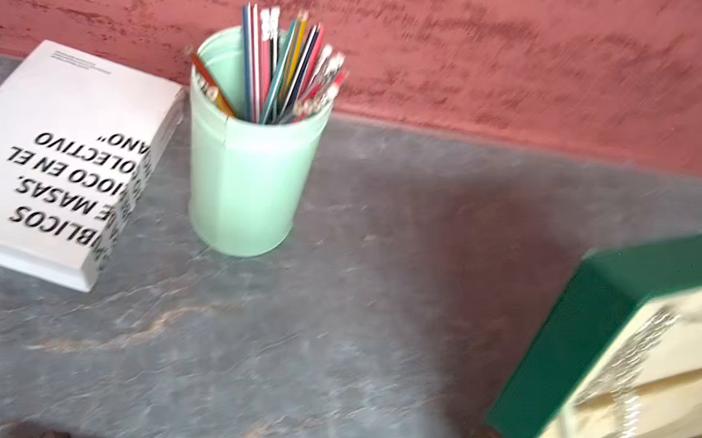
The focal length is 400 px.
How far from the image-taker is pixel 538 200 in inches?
21.57

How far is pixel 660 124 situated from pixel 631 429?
1.541 feet

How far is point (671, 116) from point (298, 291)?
0.551m

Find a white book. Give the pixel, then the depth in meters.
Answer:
[44,160], 0.306 meters

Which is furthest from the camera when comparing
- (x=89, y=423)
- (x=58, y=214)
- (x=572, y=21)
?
(x=572, y=21)

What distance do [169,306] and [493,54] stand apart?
0.445 metres

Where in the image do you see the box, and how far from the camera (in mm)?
[568, 334], 217 mm

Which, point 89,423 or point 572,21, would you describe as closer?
point 89,423

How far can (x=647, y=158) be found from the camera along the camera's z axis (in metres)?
0.689

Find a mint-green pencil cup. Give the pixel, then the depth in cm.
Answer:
(249, 172), 28.2 cm

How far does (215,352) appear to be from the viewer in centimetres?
31.8

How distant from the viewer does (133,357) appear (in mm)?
293

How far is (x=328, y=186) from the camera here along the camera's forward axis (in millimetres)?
452

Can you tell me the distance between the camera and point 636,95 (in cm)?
59.0

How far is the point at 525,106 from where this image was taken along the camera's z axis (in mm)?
585

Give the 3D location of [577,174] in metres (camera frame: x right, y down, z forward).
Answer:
(0.283, -0.054, 0.599)

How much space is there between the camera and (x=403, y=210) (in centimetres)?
46.9

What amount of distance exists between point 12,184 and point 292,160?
235mm

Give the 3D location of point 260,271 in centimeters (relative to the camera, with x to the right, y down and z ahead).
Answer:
(-8.6, 4.6, 37.0)

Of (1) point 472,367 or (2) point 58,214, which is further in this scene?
(1) point 472,367
